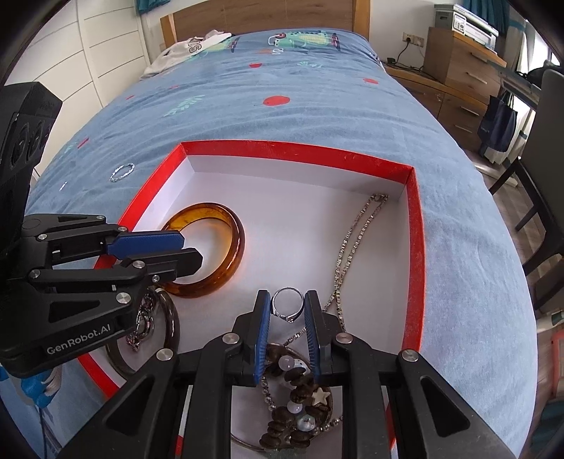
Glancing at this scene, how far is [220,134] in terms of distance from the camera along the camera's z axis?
243mm

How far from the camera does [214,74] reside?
1.585ft

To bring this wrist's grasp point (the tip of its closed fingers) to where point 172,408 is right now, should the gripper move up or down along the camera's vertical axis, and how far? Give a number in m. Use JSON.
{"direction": "down", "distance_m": 0.018}

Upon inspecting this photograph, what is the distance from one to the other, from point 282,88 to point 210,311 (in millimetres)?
407

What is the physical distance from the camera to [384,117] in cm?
25.9

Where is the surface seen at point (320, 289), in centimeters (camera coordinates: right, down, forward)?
(2.0, 3.0, 13.1)

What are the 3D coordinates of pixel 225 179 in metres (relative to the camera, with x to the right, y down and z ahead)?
(-0.056, -0.056, 0.188)

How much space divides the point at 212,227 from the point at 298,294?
3.34 inches

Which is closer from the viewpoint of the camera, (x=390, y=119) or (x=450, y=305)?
(x=450, y=305)

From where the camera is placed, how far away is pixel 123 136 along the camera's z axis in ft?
0.97

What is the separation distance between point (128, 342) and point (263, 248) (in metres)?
0.12

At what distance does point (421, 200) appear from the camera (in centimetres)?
16.3

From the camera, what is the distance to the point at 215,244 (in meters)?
0.15

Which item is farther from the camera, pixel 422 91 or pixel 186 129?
pixel 422 91

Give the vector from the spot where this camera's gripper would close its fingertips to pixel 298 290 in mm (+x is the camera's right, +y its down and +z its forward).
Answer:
(6, -6, 1)

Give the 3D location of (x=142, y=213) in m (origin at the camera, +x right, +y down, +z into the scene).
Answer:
(-0.120, -0.023, 0.151)

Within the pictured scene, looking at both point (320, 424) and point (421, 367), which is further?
point (320, 424)

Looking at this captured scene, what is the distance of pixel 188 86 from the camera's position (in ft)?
1.42

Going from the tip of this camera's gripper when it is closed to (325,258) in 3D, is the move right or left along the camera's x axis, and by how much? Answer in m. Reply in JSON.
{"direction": "right", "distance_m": 0.024}

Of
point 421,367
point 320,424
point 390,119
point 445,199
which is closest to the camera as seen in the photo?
point 421,367

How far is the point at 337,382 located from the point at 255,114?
0.32 m

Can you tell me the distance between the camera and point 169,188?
6.86 inches

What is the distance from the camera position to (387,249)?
5.40 inches

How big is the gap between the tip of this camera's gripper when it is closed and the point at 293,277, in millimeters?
16

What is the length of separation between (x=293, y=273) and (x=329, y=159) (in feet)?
0.28

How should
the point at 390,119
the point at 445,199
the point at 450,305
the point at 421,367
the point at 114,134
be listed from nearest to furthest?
the point at 421,367
the point at 450,305
the point at 445,199
the point at 390,119
the point at 114,134

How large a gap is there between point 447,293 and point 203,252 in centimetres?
17.9
